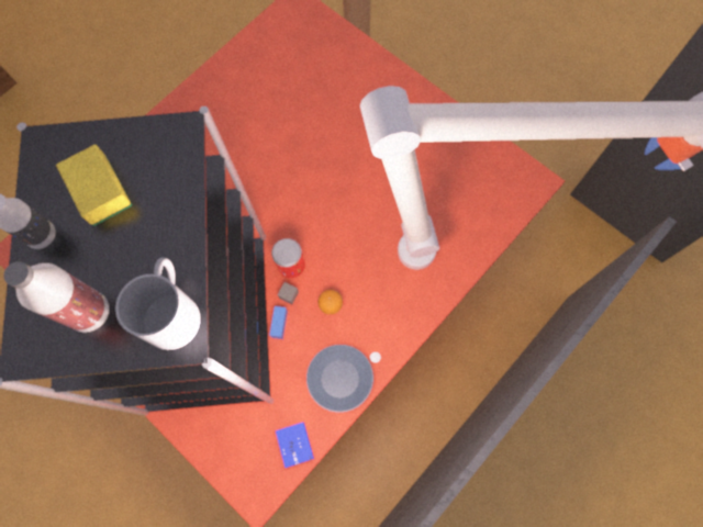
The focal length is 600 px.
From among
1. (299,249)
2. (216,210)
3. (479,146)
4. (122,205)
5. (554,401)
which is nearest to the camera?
(122,205)

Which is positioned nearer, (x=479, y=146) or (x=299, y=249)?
(x=299, y=249)

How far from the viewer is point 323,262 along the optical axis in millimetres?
1574

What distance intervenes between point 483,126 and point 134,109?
1941mm

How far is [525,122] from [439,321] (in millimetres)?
690

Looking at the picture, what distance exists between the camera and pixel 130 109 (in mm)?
2470

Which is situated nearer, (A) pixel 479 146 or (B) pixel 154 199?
(B) pixel 154 199

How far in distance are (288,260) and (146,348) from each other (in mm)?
609

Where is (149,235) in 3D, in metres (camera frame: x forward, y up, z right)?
(0.942, 0.044, -0.317)

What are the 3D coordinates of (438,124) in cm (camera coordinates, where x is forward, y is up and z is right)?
(91.3, 21.2, 13.3)

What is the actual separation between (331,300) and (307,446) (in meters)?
0.351

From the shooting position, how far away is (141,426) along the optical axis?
2.077m

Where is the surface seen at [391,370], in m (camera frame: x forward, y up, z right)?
(1.484, -0.265, 0.099)

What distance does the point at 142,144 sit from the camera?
0.992m

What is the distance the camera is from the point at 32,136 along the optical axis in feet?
3.285

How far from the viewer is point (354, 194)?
163.2 cm

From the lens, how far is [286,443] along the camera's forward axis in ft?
4.624

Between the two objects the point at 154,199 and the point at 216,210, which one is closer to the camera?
the point at 154,199

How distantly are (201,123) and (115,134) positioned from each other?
0.144 meters

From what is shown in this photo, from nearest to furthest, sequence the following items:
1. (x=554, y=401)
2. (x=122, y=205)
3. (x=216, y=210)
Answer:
(x=122, y=205) → (x=216, y=210) → (x=554, y=401)

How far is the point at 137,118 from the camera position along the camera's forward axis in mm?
1008

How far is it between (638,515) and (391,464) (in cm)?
81.7

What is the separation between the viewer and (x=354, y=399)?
1453 mm
